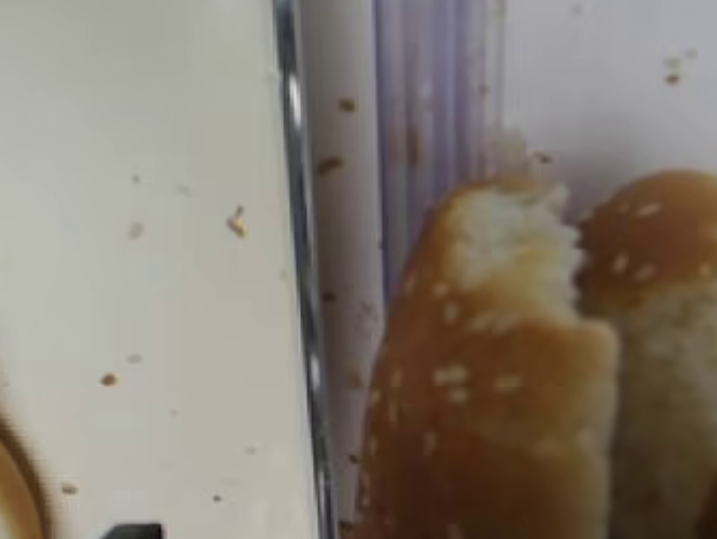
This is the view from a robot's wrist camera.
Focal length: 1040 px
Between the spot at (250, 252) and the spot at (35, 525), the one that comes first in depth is the spot at (250, 252).
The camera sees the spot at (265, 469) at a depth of 0.210m.
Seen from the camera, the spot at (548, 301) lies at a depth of 0.107m.
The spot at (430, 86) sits 0.171m from the camera.
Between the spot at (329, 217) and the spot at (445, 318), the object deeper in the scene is the spot at (329, 217).
